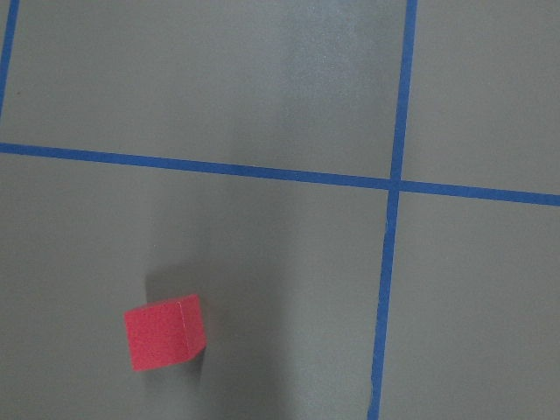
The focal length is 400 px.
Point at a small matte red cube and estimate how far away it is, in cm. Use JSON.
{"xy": [166, 334], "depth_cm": 33.3}
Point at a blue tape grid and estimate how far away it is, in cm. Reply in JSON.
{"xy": [394, 184], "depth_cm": 38.2}
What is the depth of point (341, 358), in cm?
37.7
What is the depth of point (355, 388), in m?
0.374
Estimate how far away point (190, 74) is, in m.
0.399
